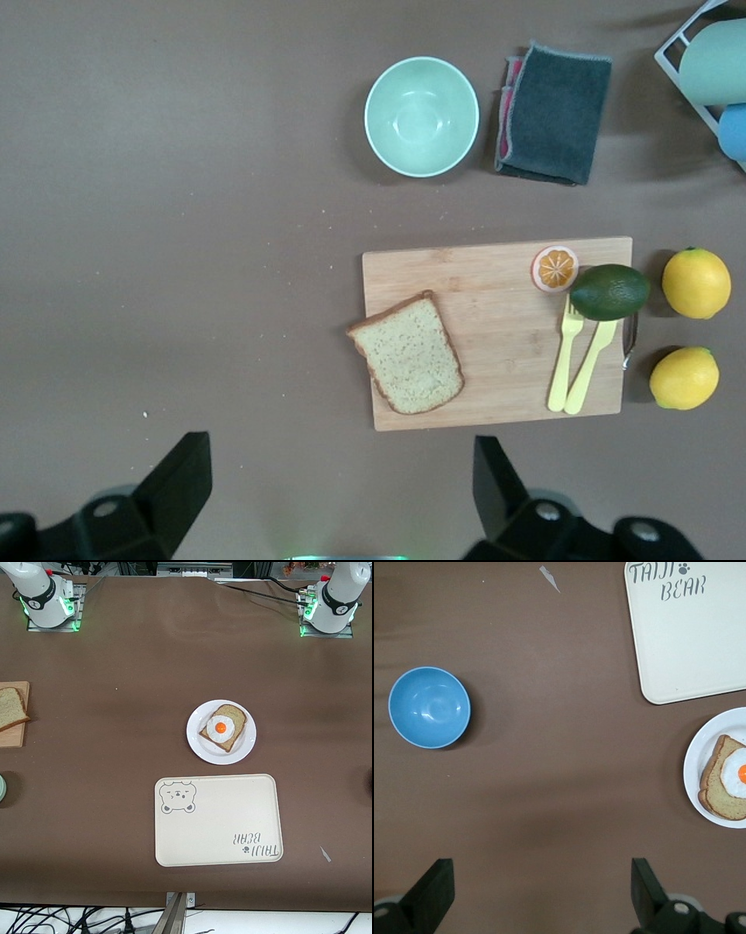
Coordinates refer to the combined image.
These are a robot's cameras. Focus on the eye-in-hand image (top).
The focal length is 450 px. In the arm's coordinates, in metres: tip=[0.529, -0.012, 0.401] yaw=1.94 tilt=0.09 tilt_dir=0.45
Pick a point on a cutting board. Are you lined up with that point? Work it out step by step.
Cutting board: at (502, 280)
Where the gripper would land: (361, 266)
Error right in the image ~ 0.172 m
Error up in the image ~ -0.019 m
Image right, in the arm's axes = (cos(yaw), sin(yaw)) = (cos(1.94), sin(1.94)) = (-0.361, 0.933)
Image up, in the arm's axes = (-sin(yaw), cos(yaw)) = (-0.933, -0.361)
Move = error right * image right + error up * image up = 0.172 * (-0.361, 0.933) + (-0.019) * (-0.933, -0.361) = (-0.044, 0.167) m
New position = tip + move = (0.529, -0.012) + (-0.044, 0.167) = (0.485, 0.155) m
Distance to move = sqrt((-0.044)**2 + 0.167**2) = 0.173 m
Lined up (within 0.02 m)? 0.173 >= 0.02, so no
